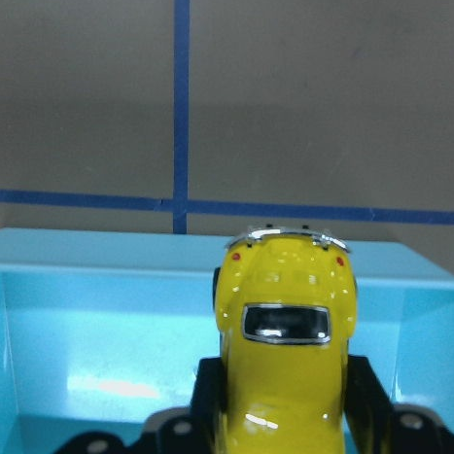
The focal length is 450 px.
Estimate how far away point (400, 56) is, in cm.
29.6
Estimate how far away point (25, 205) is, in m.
0.331
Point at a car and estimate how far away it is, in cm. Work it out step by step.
Position in the image: (284, 294)
Opposite edges: (221, 340), (347, 340)
Size in pixels = 347 − 221 = 126 px
True size ≈ 4.0 cm
Distance = focal length × true size ÷ size in pixels = 450 × 4.0 ÷ 126 = 14.3 cm
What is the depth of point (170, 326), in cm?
34.3
